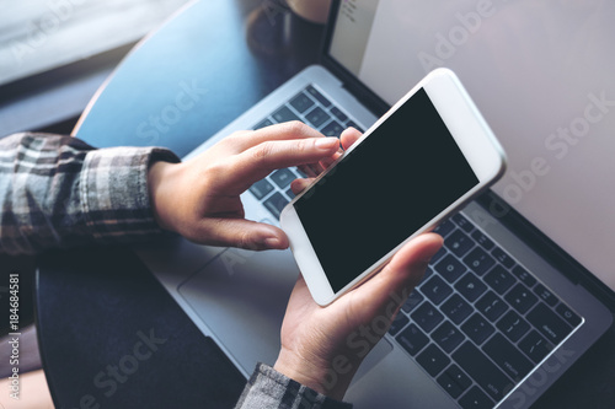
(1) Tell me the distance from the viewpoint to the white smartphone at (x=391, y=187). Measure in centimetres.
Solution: Approx. 41.5 cm
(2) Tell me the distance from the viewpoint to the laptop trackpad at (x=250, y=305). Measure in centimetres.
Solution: Approx. 47.2 cm
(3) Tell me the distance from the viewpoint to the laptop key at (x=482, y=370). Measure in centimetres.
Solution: Approx. 44.6 cm
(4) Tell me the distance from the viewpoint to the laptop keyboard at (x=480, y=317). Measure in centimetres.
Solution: Approx. 45.8 cm
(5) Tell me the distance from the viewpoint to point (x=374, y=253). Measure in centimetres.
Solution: Approx. 41.9 cm
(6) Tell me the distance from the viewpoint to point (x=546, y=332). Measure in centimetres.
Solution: Approx. 45.0 cm
